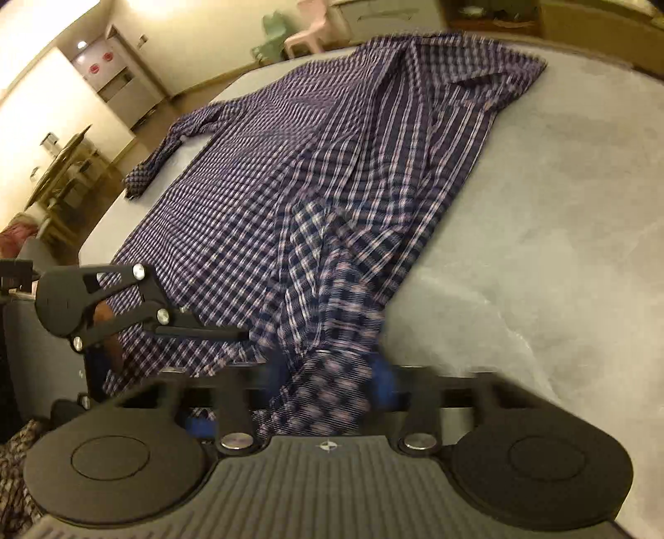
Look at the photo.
Query: How far away does the spot at <136, 177> sit from the point where this was shot? Measure in millimeters. Reply in plain English.
Result: I'd estimate 480 mm.
Query: In this picture, how far from the camera is the spot at <253, 498>? Measure in millimeters. Reply in plain English.
Result: Looks like 45 mm.
Query: The spot at <415, 509> — depth? Measure in millimeters. Reply in plain English.
Result: 43 mm, roughly.
Query: Depth reading at the spot at <401, 227>? Measure in millimeters. Reply in plain English.
Result: About 208 mm from the camera.
Query: camera to the spot at <233, 444> distance pls
Measure in millimeters. Reply in plain English.
Result: 57 mm from the camera.
Query: The spot at <106, 329>: less than 70 mm from camera?
Result: no
Query: What's the straight distance from the spot at <401, 227> over to the spot at <106, 329>? Measure in millimeters. Reply in plain English.
Result: Approximately 228 mm.
Query: Tell me how far into the scene the spot at <398, 459> sits, measured from the camera. Measure in millimeters. Reply in plain English.
Result: The depth is 56 mm.
